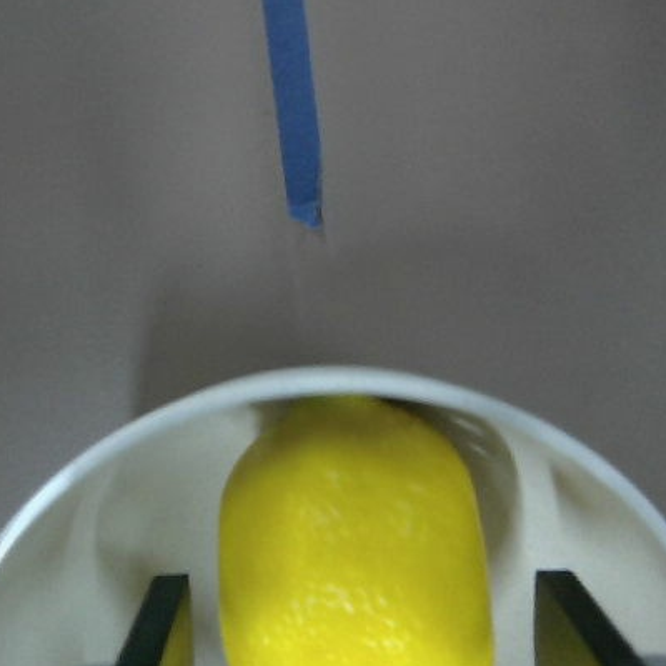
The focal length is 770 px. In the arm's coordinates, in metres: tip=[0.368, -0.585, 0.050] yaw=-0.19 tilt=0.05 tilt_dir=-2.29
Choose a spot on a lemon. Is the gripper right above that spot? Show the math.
Lemon: at (353, 561)
Spot straight below the gripper: (360, 606)
Offset right in the picture ≈ -0.001 m
Offset up in the picture ≈ 0.013 m
Picture right, in the arm's axes = (cos(yaw), sin(yaw)) = (cos(-0.19), sin(-0.19)) = (0.982, -0.189)
Picture up, in the arm's axes = (-sin(yaw), cos(yaw)) = (0.189, 0.982)
Move = offset right × picture right + offset up × picture up = -0.001 × (0.982, -0.189) + 0.013 × (0.189, 0.982) = (0.001, 0.013) m
New position = tip + move = (0.368, -0.585) + (0.001, 0.013) = (0.369, -0.572) m
Distance to move = √(0.001² + 0.013²) = 0.013 m
Lined up (within 0.02 m)? 0.013 < 0.02, so yes
